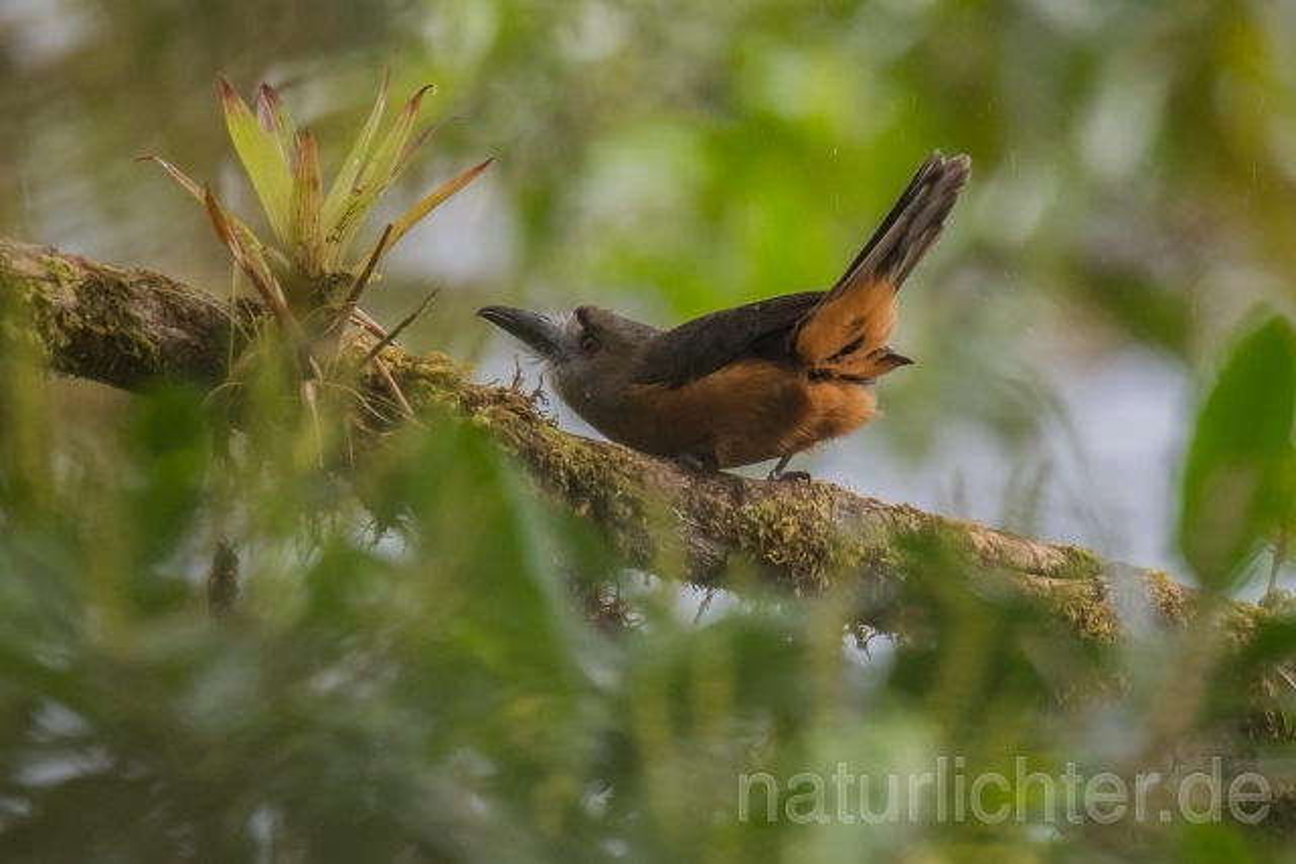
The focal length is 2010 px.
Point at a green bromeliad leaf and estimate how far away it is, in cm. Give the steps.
Position in the image: (369, 185)
Edge pixels: (325, 268), (424, 88)
Size in the image = √((424 − 325)² + (268 − 88)²) = 205 px
True size ≈ 9.2 cm
Depth = focal length × true size / size in the image = 2010 × 9.2 / 205 = 90.2 cm
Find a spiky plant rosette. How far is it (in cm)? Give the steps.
Position in the image: (314, 229)
Edge pixels: (266, 83), (310, 407)
Size in the image = √((310 − 266)² + (407 − 83)²) = 327 px
True size ≈ 15.1 cm
Depth = focal length × true size / size in the image = 2010 × 15.1 / 327 = 92.8 cm
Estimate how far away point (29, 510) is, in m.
0.612
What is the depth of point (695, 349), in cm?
133.8
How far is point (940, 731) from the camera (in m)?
0.643
